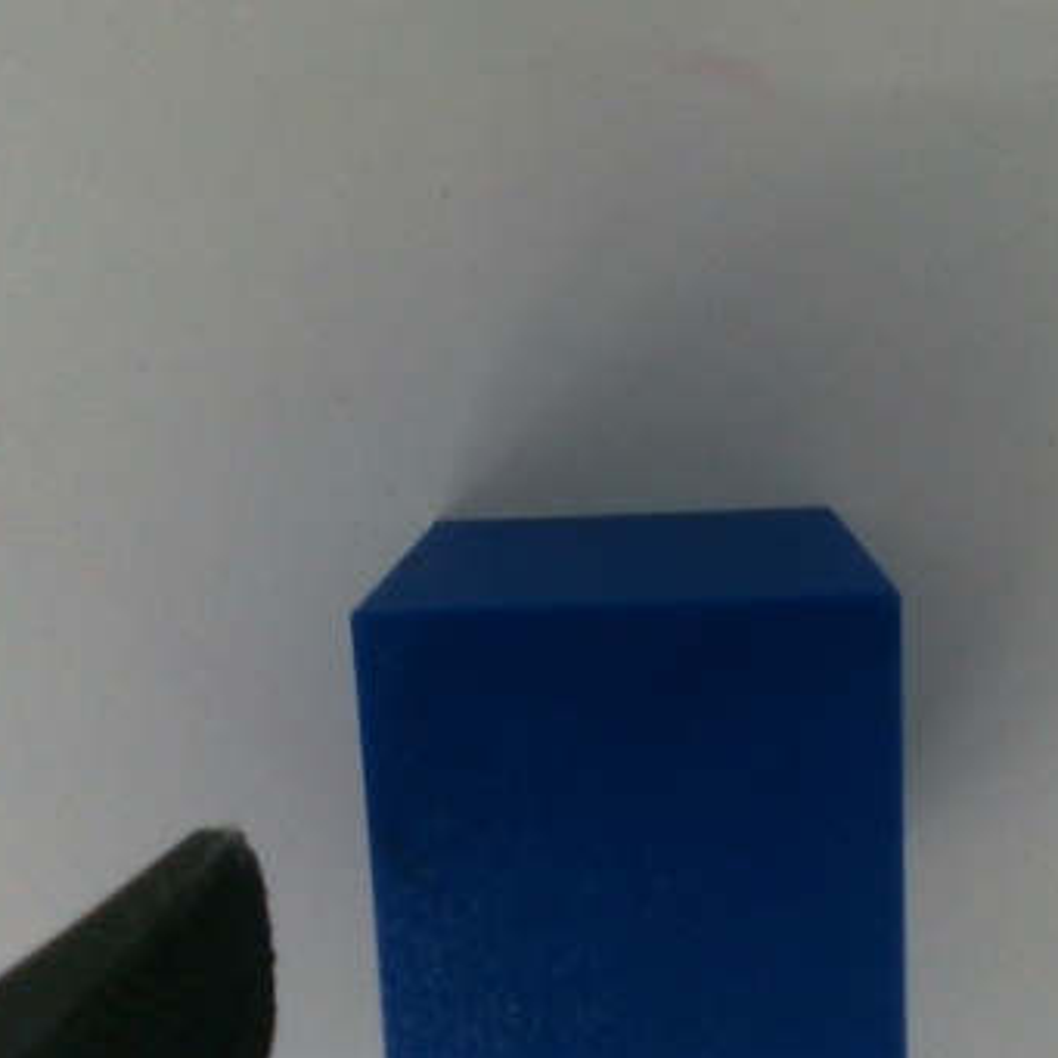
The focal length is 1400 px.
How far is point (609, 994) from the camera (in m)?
0.138
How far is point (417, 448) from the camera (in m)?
0.171
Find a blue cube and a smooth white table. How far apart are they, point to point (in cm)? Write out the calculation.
Blue cube: at (628, 811), depth ~ 13.5 cm
Smooth white table: at (10, 373), depth ~ 17.5 cm
Offset across the image ~ 9.0 cm
Depth offset = 17.5 - 13.5 = 4.0 cm
Straight-line distance = sqrt(offset across the image**2 + depth offset**2) = sqrt(9.0**2 + 4.0**2) = 9.8 cm
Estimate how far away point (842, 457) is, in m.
0.170
